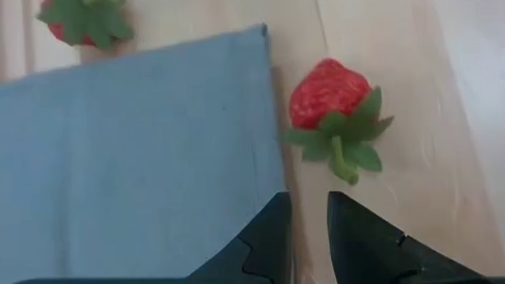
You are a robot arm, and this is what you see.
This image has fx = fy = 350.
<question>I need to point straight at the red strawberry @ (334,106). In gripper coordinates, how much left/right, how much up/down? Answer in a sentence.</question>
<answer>It's 0.8 cm to the right and 2.7 cm up in the gripper's frame.</answer>
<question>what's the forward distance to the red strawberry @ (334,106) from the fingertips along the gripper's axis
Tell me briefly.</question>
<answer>The red strawberry @ (334,106): 1.5 cm.</answer>
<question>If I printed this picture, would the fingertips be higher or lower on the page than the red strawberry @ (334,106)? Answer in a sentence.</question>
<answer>The fingertips are lower in the picture.</answer>
